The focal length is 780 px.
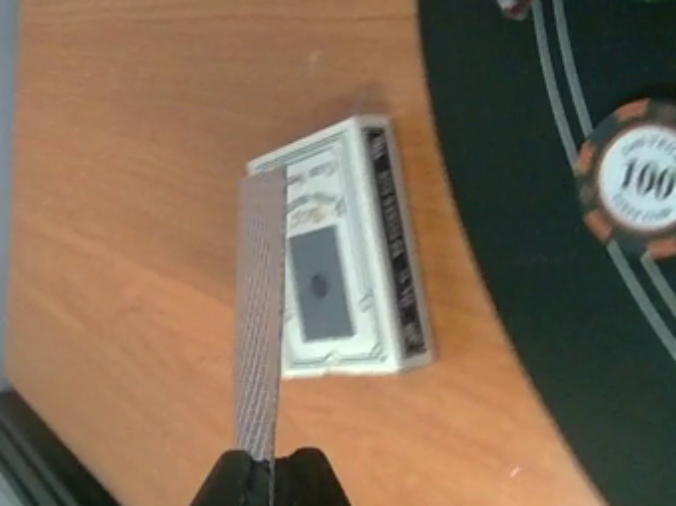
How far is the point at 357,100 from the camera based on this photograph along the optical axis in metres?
0.294

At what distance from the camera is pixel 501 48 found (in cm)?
24.3

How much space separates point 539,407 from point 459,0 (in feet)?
0.428

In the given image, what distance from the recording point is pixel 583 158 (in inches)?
8.60

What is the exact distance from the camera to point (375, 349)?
10.64 inches

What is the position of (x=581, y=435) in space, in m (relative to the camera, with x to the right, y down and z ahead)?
(0.070, 0.052, 0.235)

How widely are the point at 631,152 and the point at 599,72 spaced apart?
0.027 meters

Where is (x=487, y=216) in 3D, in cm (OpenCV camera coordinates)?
(4.7, -1.2, 25.2)

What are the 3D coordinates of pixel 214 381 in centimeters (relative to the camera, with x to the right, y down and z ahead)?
(-6.1, 6.3, 38.3)

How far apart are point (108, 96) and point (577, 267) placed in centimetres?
31.3

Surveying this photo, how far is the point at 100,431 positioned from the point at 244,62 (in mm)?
263

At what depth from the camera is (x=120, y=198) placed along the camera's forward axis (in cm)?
44.3

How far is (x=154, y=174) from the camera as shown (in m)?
0.413

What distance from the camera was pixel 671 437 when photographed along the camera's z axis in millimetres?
215

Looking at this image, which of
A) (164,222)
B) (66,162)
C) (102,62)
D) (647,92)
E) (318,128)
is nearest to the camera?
(647,92)

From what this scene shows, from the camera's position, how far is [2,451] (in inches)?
25.17

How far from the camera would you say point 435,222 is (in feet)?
0.889

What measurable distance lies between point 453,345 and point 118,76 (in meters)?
0.269

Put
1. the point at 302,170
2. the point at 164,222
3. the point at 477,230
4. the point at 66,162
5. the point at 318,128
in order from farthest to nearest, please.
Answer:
the point at 66,162 > the point at 164,222 > the point at 318,128 > the point at 302,170 > the point at 477,230

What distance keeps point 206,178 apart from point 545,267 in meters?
0.190

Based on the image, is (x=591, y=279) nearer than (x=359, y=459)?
Yes

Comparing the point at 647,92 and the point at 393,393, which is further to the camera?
the point at 393,393

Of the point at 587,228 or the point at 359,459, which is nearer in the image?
the point at 587,228
